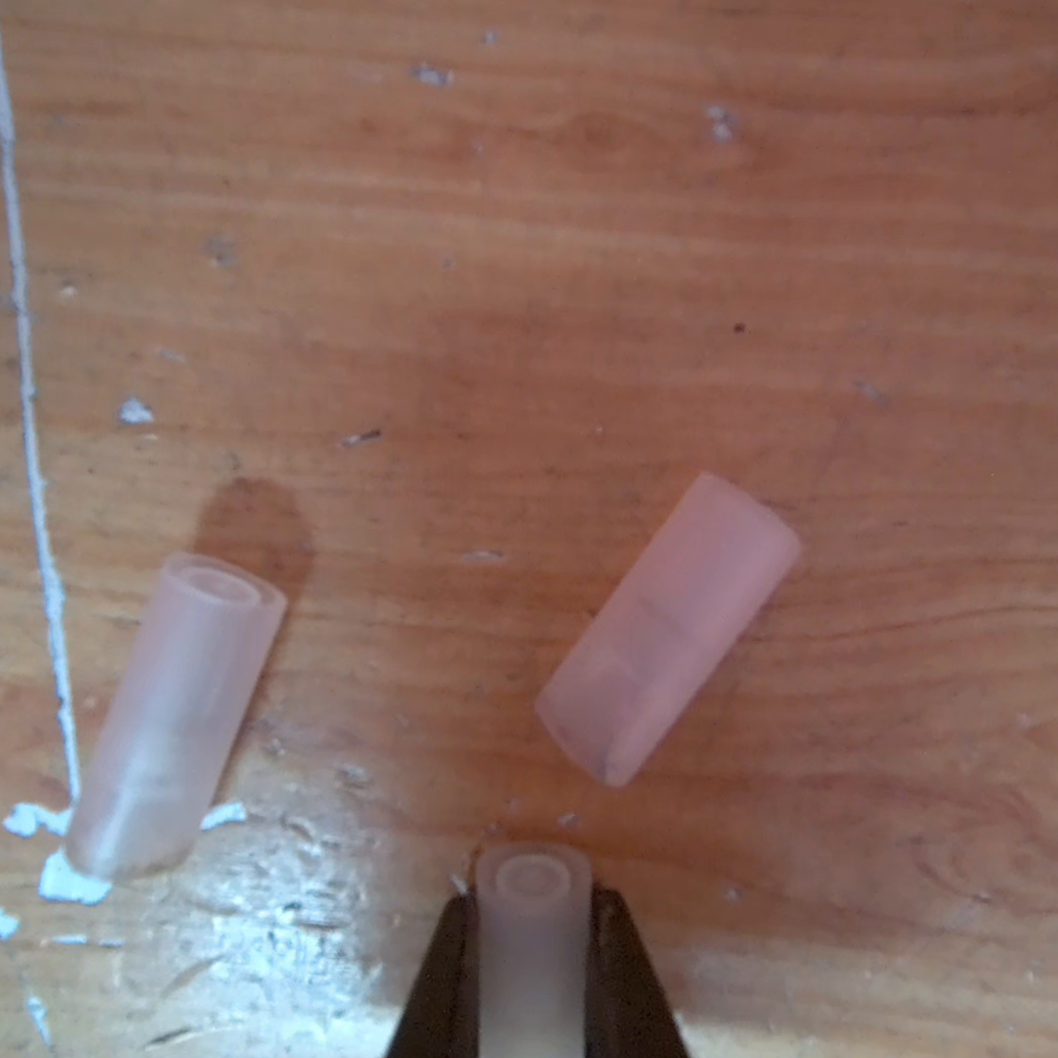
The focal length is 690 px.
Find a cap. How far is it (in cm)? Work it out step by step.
Location: (593, 685)
Edges: (570, 757), (758, 502)
Size in pixels = √((758 - 570)² + (757 - 502)²) = 317 px
True size ≈ 4.0 cm
Depth = focal length · true size / size in pixels = 690 · 4.0 / 317 = 8.7 cm
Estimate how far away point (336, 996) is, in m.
0.099
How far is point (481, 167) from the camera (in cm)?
8.8
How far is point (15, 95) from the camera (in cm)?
8.8
